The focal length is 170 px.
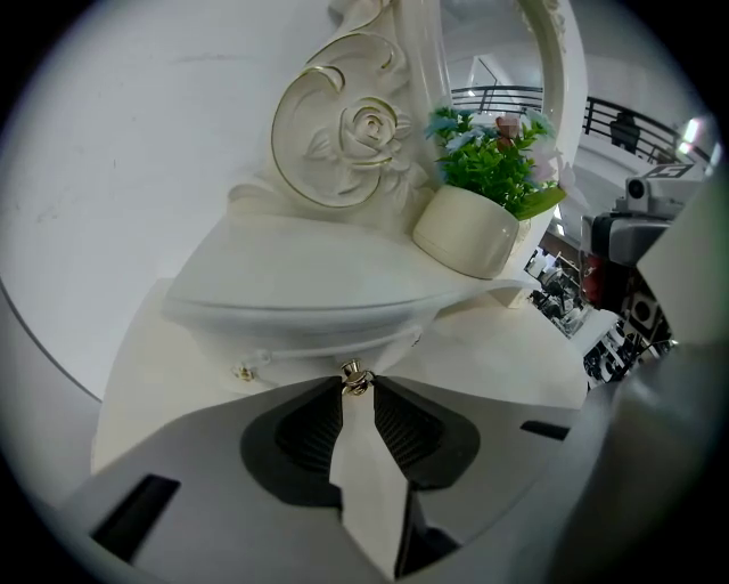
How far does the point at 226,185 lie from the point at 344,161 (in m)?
0.114

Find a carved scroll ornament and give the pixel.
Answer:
(342,131)

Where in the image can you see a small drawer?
[310,368]

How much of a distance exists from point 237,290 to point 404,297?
0.087 m

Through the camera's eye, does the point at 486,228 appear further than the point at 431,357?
No

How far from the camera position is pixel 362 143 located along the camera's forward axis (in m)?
0.124

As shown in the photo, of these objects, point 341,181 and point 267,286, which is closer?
point 267,286

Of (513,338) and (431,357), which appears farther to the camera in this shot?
(513,338)

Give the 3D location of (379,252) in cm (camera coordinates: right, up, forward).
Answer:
(1.5, 3.4, 14.6)

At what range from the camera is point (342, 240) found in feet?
0.475

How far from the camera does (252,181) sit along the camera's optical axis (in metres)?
0.124

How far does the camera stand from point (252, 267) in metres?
0.083

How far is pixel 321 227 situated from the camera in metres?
0.157

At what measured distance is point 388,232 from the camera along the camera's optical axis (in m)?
0.211

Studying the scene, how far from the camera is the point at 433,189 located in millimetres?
200

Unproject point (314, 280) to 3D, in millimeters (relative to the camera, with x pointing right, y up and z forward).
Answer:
(-25, 6, 89)

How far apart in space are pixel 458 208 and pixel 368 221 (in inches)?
4.01

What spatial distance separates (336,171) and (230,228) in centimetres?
10.8

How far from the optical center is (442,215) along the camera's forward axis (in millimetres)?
163
